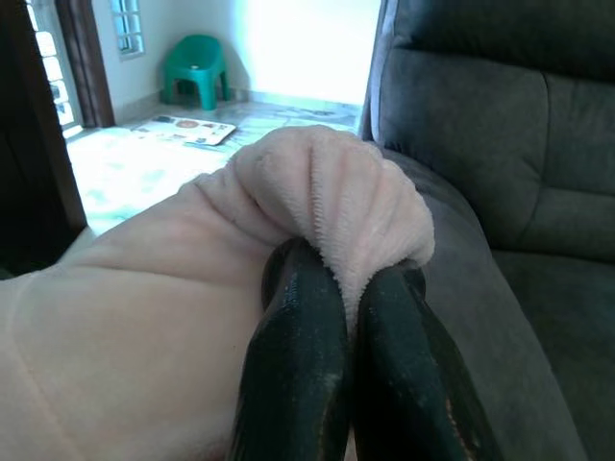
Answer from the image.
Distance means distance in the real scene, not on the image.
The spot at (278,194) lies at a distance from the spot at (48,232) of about 100 cm.
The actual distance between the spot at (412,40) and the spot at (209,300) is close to 72 cm.
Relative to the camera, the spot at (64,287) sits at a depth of 11 cm.
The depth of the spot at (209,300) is 11 cm.
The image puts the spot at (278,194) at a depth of 9 cm.
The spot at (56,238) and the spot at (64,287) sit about 93 cm from each other.
